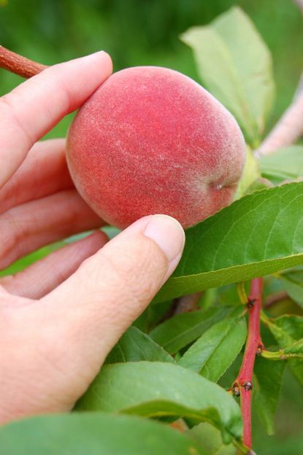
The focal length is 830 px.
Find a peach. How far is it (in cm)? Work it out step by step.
Position in the image: (155, 148)
Edge pixels: (68, 136), (244, 161)
Size in the image = sqrt((244 - 68)**2 + (161 - 136)**2) = 178 px
Actual size ~ 6.6 cm
Depth = focal length * actual size / size in the image = 830 * 6.6 / 178 = 30.8 cm
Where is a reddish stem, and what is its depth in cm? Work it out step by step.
Position in the image: (249, 358)
Edge pixels: (243, 442), (256, 278)
Size in the image = sqrt((256 - 243)**2 + (442 - 278)**2) = 165 px
Actual size ~ 6.1 cm
Depth = focal length * actual size / size in the image = 830 * 6.1 / 165 = 30.7 cm
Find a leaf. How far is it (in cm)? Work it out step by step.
Position in the image: (163, 395)
Edge pixels: (93, 382), (239, 410)
Size in the image = sqrt((239 - 93)**2 + (410 - 382)**2) = 149 px
Actual size ~ 4.6 cm
Depth = focal length * actual size / size in the image = 830 * 4.6 / 149 = 25.6 cm
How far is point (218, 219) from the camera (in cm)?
32.1
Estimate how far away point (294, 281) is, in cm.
34.2
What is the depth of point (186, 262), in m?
0.326
